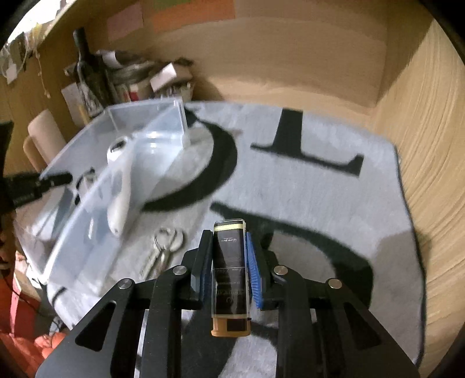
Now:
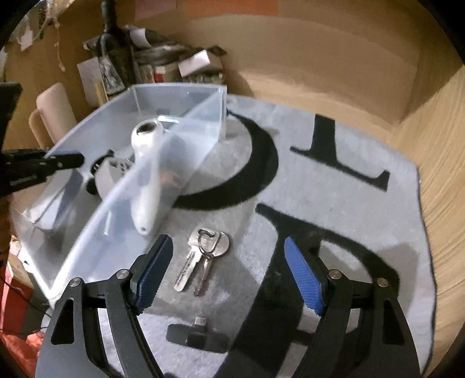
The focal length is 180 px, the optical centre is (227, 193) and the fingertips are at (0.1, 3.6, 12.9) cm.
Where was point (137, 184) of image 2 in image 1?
[111, 192]
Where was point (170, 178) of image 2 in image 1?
[139, 186]
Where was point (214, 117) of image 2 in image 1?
[177, 127]
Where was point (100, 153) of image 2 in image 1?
[84, 171]
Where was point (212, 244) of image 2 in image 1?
[169, 240]
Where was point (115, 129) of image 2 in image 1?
[97, 148]
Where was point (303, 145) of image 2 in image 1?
[265, 141]
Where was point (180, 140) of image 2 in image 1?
[148, 151]
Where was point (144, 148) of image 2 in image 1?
[117, 162]
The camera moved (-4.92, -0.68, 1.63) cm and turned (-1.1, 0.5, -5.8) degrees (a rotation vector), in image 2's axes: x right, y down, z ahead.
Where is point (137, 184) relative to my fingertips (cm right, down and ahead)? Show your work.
Same point in image 1: (111, 192)
Lens distortion: too large to triangulate
Depth ≈ 11.3 cm
Right of the camera ≈ -6.2 cm
Down from the camera ≈ -0.6 cm
From the fingertips = (right, down, depth) - fingertips = (-6.2, -0.6, 11.3) - (0.1, 3.6, 12.9) = (-6.3, -4.2, -1.6) cm
Is that point where the fingertips would close? no
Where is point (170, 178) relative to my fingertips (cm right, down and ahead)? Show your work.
Same point in image 1: (139, 186)
Lens distortion: too large to triangulate
Depth ≈ 15.8 cm
Right of the camera ≈ -5.2 cm
Down from the camera ≈ -1.3 cm
From the fingertips = (right, down, depth) - fingertips = (-5.2, -1.3, 15.8) - (0.1, 3.6, 12.9) = (-5.3, -4.9, 2.9) cm
Is that point where the fingertips would close? no
